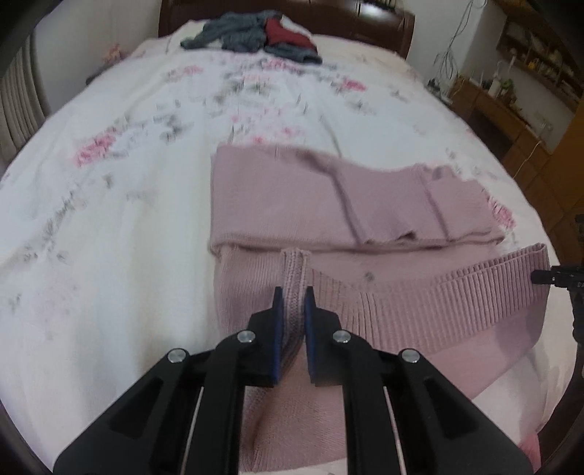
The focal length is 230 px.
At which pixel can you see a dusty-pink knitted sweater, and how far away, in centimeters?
(328,204), 26.4 centimeters

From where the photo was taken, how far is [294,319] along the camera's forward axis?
12.4 centimetres

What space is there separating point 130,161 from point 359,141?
0.389 m

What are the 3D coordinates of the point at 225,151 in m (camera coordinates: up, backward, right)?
(0.117, -0.270, -0.089)

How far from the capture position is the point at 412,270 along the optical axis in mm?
231

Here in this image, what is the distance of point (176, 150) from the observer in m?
0.273

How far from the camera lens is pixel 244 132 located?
0.329 m

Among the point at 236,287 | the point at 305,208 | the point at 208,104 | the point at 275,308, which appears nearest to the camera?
the point at 275,308

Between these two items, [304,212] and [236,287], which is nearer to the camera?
[236,287]

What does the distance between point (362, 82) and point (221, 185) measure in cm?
69.0

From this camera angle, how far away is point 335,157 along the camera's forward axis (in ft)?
1.028

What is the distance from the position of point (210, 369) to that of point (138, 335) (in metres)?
0.129

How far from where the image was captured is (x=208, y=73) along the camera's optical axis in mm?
467

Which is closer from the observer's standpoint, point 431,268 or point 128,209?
point 128,209

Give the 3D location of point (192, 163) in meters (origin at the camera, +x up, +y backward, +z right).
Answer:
(0.101, -0.262, -0.133)

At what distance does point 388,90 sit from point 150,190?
31.73 inches

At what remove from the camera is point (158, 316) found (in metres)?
0.155

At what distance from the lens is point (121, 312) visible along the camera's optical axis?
0.144 meters
